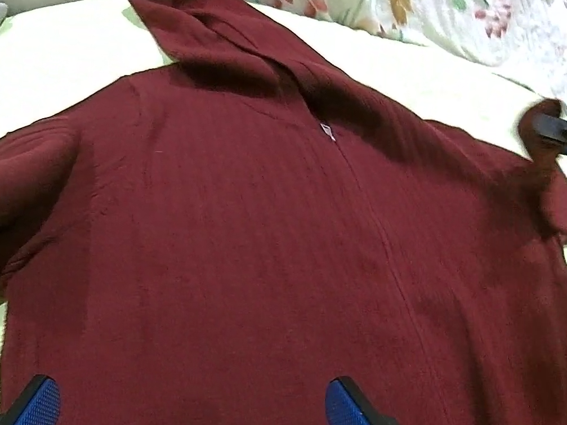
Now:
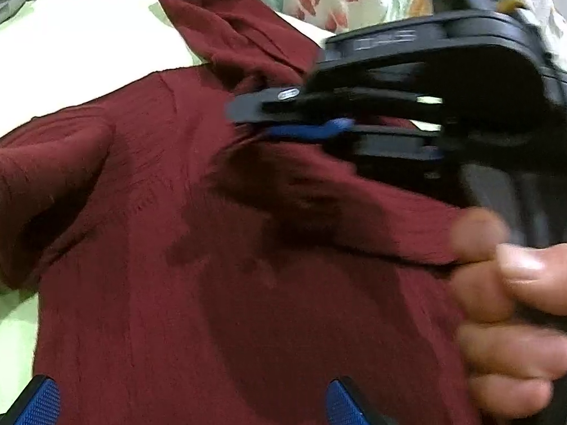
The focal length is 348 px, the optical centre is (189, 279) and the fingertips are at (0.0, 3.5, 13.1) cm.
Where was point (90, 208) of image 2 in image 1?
[55, 216]
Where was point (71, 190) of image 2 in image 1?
[26, 202]
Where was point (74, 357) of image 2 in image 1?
[36, 359]
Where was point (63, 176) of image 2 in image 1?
[20, 190]
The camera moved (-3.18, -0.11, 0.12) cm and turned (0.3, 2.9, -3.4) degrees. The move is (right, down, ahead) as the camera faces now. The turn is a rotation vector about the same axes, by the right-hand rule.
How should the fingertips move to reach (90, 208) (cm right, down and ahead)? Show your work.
In image 1: (55, 216)
Lens distortion: too large to triangulate
Depth by eye ≈ 18.9 cm
Right of the camera ≈ -5.6 cm
Down from the camera ≈ -4.0 cm
From the fingertips = (right, down, depth) − fingertips = (-5.6, -4.0, 18.9) − (0.0, 3.5, 13.1) = (-5.6, -7.5, 5.8) cm
Would closing now pinch that exact spot? no
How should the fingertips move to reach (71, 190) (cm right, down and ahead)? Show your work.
In image 1: (26, 202)
Lens distortion: too large to triangulate
Depth by eye ≈ 17.1 cm
Right of the camera ≈ -6.2 cm
Down from the camera ≈ -4.7 cm
From the fingertips = (right, down, depth) − fingertips = (-6.2, -4.7, 17.1) − (0.0, 3.5, 13.1) = (-6.2, -8.2, 4.0) cm
Would closing now pinch that exact spot? no
